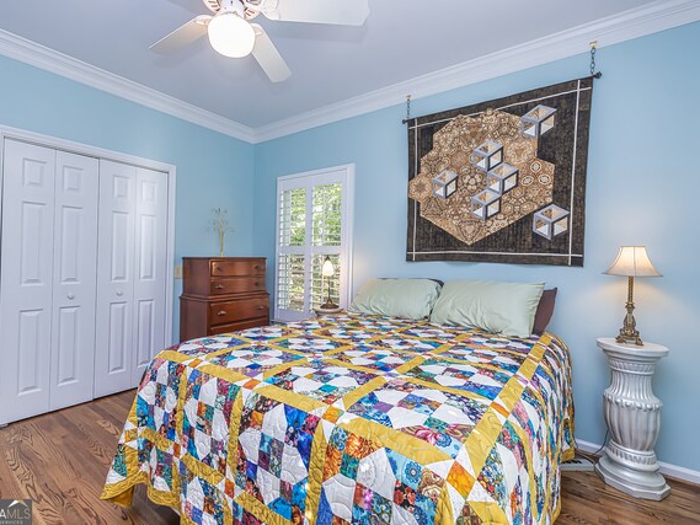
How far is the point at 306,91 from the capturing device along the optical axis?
3182 millimetres

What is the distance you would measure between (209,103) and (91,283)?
6.31 ft

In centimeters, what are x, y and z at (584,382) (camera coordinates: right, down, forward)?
(149, 77, 231)

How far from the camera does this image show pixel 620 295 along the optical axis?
218 cm

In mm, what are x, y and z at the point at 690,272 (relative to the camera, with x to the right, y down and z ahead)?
(1873, 54, 1997)

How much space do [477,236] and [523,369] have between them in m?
1.37

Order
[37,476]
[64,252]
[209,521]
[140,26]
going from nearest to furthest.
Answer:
1. [209,521]
2. [37,476]
3. [140,26]
4. [64,252]

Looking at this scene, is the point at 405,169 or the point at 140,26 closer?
the point at 140,26

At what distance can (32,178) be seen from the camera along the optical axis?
2584mm

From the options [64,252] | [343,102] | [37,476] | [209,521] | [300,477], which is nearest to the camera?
[300,477]

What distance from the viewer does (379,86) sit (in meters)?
3.09

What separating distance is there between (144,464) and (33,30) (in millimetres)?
2762

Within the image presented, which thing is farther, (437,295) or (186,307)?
(186,307)

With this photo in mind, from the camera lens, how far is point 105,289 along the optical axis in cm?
300

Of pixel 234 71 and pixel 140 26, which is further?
pixel 234 71

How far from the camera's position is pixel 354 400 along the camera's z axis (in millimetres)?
1133

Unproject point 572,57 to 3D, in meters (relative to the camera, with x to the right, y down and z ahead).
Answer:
(1.45, -1.34, 2.36)

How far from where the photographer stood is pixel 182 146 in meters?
3.52

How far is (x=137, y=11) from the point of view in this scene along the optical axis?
2.15 meters

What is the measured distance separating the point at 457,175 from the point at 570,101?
0.82 meters

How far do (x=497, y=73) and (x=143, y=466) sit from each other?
10.5ft

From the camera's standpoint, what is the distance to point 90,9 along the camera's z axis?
2.13m

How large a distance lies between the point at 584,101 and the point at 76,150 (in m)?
3.62
